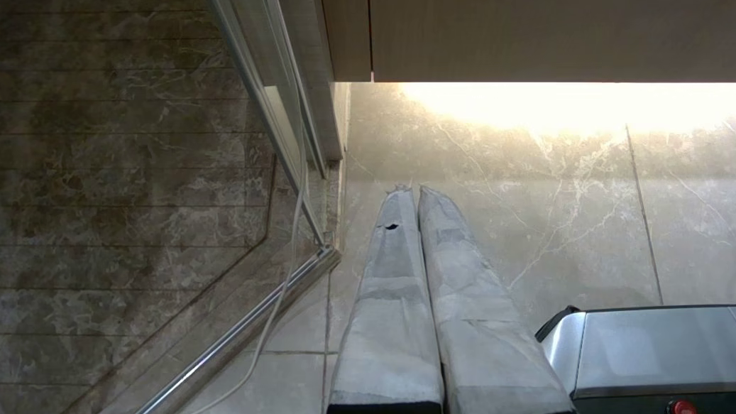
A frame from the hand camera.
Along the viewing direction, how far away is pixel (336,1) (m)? 0.537 m.
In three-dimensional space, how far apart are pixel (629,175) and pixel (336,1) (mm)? 609 mm.
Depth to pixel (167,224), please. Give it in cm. 75.2 cm.
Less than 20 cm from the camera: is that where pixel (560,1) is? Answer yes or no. No.
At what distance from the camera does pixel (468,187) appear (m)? 0.811 m.
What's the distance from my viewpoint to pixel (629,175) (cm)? 81.7 cm.
